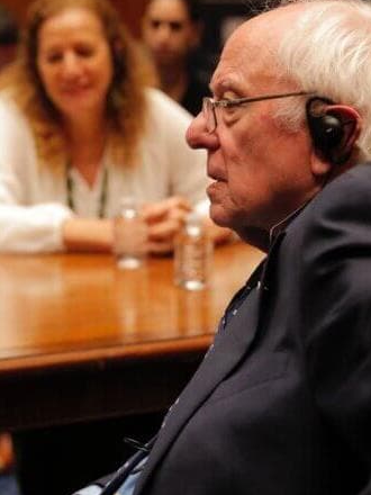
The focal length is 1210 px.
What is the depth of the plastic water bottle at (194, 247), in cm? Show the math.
Endpoints: (196, 212), (190, 290)
True size ≈ 16.1 cm
Size in pixels = √((196 - 190)² + (290 - 212)²) = 78 px
Depth = focal length · true size / size in pixels = 1210 · 16.1 / 78 = 249.8 cm
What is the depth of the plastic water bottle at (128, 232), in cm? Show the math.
Endpoints: (124, 199), (132, 269)
True size ≈ 15.5 cm
Size in pixels = √((132 - 124)² + (269 - 199)²) = 70 px
Depth = focal length · true size / size in pixels = 1210 · 15.5 / 70 = 267.9 cm
